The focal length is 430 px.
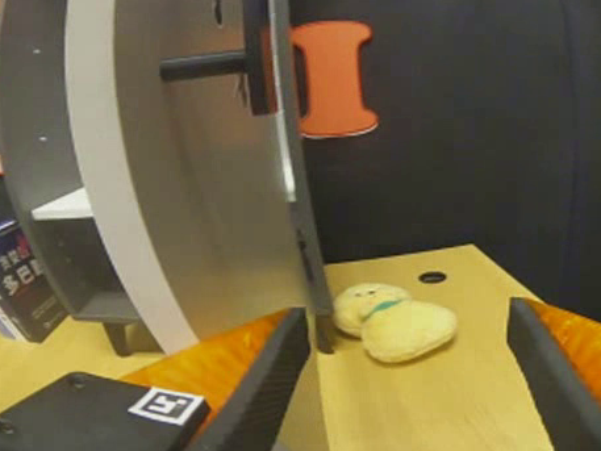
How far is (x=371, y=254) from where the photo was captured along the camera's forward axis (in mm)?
1065

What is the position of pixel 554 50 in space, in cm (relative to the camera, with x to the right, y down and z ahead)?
(60.7, -48.5, 83.5)

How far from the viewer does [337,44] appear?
2.861 ft

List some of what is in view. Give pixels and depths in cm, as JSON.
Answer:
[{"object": "yellow plush toy", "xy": [397, 325], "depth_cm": 61.7}, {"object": "grey cabinet", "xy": [44, 111], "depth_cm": 56.3}]

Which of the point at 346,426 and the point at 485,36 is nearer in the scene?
the point at 346,426

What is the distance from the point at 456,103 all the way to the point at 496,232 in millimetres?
390

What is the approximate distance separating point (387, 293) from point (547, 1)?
895 mm

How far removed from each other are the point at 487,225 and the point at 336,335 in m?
0.554

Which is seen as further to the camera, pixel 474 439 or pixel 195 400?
pixel 474 439

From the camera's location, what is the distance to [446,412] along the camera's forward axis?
0.485 meters

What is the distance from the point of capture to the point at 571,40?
84.3 centimetres

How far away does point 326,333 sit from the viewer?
684 millimetres

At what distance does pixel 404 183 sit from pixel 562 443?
94.3cm

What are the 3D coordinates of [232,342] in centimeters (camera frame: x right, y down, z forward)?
(-2.3, 4.2, 13.0)

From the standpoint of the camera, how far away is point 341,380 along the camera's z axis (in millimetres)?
584

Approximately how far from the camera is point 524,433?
1.351 ft

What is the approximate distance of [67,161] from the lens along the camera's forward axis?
0.641m

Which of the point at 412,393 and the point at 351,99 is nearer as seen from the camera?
the point at 412,393
